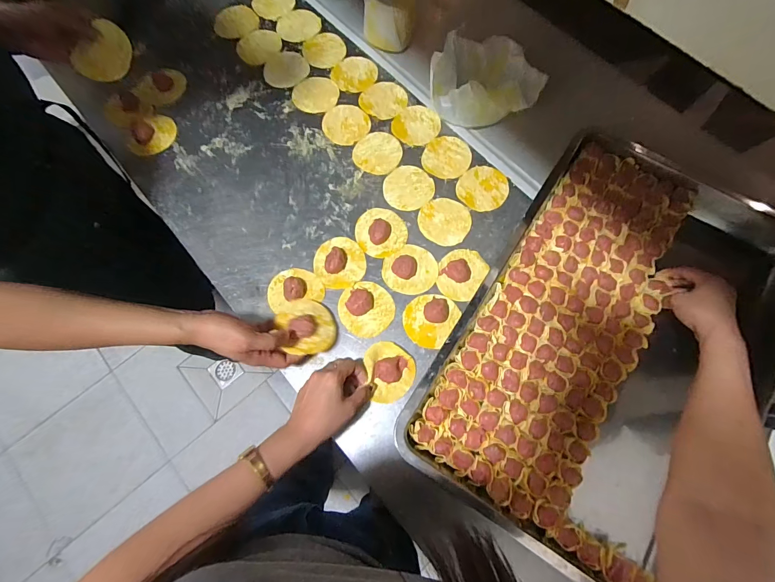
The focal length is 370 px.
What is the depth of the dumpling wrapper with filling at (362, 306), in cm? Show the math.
Edges: (337, 309), (395, 309)
Physical span: about 8.7 cm
Span in the image = 395 - 337 = 58 px
Distance = focal length * physical span / span in the image = 370 * 8.7 / 58 = 55.5 cm
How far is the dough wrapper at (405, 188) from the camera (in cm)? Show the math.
Edges: (382, 188), (435, 188)
Physical span: about 9.0 cm
Span in the image = 435 - 382 = 53 px
Distance = focal length * physical span / span in the image = 370 * 9.0 / 53 = 62.8 cm
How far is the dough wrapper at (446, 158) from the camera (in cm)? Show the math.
Edges: (421, 157), (472, 157)
Physical span: about 9.0 cm
Span in the image = 472 - 421 = 51 px
Distance = focal length * physical span / span in the image = 370 * 9.0 / 51 = 65.3 cm
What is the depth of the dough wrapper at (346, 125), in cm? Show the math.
Edges: (321, 125), (371, 125)
Physical span: about 9.0 cm
Span in the image = 371 - 321 = 50 px
Distance = focal length * physical span / span in the image = 370 * 9.0 / 50 = 66.6 cm
